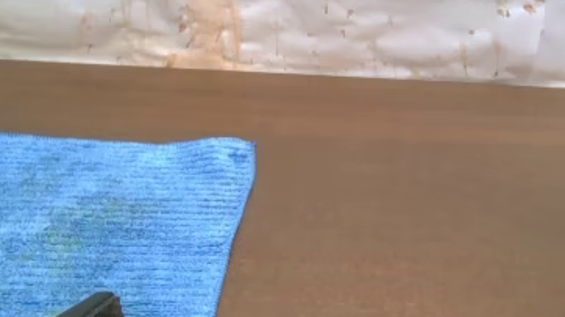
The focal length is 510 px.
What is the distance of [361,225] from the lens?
0.382 m

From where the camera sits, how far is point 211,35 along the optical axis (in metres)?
0.610

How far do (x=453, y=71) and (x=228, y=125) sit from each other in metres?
0.291

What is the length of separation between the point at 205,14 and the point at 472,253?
408 millimetres

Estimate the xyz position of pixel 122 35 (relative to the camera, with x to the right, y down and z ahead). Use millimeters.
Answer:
(-188, -147, 618)

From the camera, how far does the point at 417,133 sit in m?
0.499

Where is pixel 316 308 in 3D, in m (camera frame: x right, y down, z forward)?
(0.022, 0.092, 0.315)

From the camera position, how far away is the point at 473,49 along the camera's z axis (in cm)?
58.9

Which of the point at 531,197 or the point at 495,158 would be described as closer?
the point at 531,197

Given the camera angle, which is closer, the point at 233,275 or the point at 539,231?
the point at 233,275

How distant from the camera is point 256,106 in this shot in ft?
1.774

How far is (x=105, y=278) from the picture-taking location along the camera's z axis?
33.3 centimetres

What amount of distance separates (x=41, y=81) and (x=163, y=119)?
0.170 meters

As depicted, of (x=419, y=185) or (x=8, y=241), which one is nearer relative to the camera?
(x=8, y=241)

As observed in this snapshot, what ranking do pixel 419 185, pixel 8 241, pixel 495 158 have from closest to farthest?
pixel 8 241 → pixel 419 185 → pixel 495 158

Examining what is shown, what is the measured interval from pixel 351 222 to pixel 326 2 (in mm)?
302

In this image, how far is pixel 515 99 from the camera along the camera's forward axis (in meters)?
0.569

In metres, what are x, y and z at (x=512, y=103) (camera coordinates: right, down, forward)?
(0.266, -0.063, 0.557)

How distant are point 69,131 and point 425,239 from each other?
1.111ft

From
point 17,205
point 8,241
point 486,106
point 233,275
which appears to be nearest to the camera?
point 233,275

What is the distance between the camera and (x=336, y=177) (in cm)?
43.4

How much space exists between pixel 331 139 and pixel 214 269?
0.194 m

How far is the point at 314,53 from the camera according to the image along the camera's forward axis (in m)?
0.611
